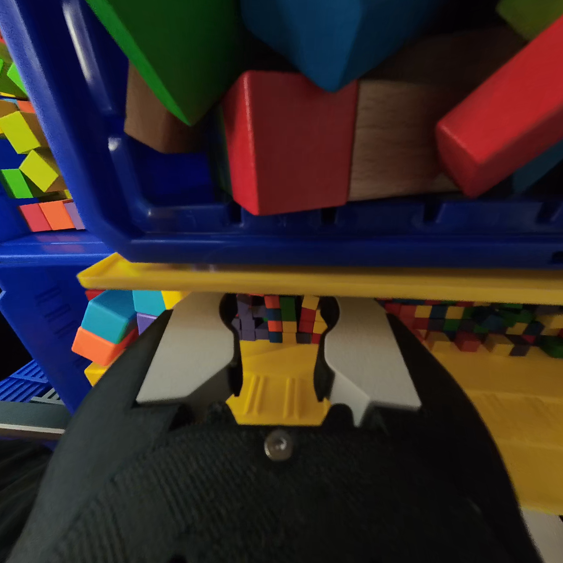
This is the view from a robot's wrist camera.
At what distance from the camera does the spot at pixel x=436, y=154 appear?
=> 2.9 in
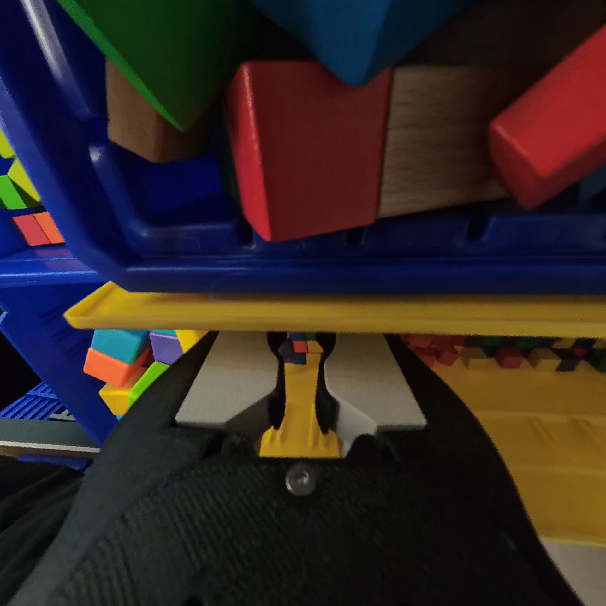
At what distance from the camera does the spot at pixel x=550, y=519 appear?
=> 4.1 in
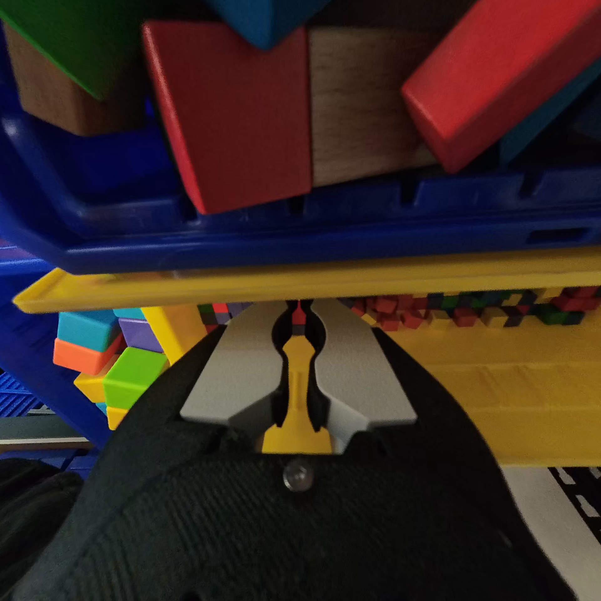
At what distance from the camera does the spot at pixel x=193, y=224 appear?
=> 3.0 in
